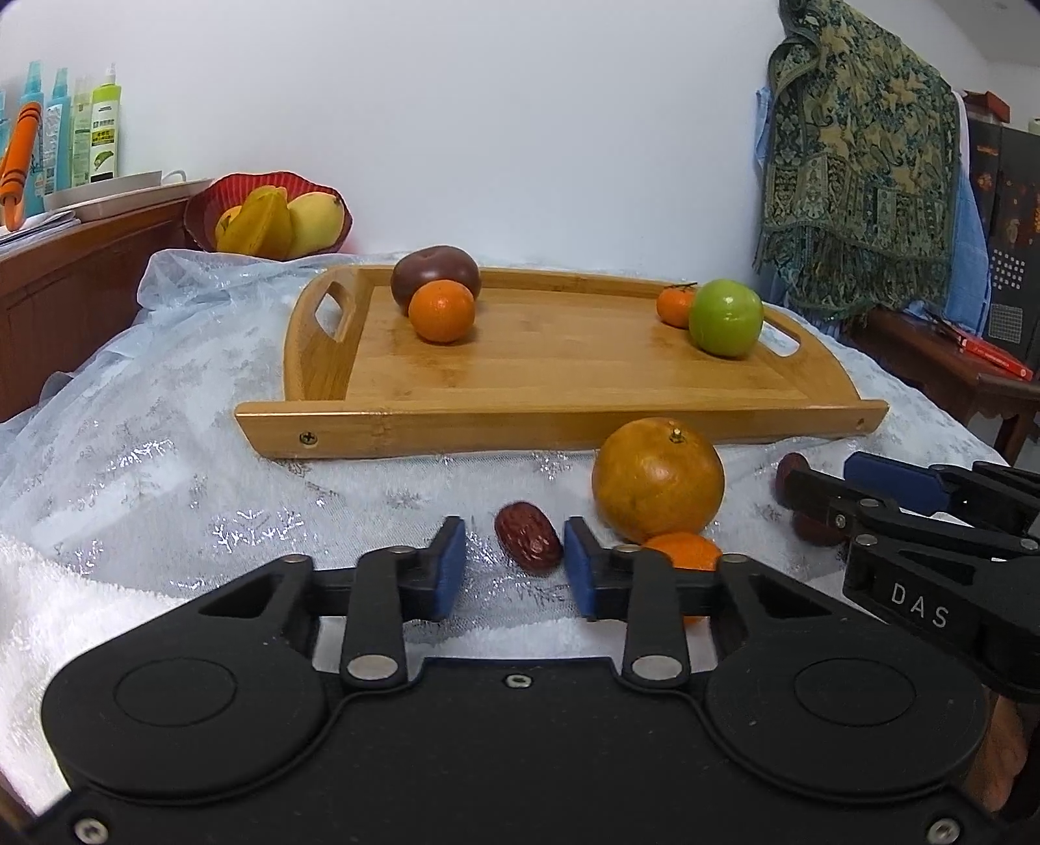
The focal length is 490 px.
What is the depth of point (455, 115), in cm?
63.1
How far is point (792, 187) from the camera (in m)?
0.699
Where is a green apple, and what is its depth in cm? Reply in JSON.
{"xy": [725, 317], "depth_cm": 32.5}
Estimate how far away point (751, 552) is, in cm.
18.9
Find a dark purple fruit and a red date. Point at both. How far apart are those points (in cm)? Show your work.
Dark purple fruit: at (436, 273), depth ~ 32.5 cm
Red date: at (527, 544), depth ~ 16.3 cm
Offset across the image ~ 15.3 cm
Depth offset = 32.5 - 16.3 = 16.2 cm
Distance = sqrt(offset across the image**2 + depth offset**2) = sqrt(15.3**2 + 16.2**2) = 22.3 cm
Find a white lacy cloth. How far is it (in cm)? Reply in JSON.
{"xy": [162, 455], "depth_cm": 19.2}
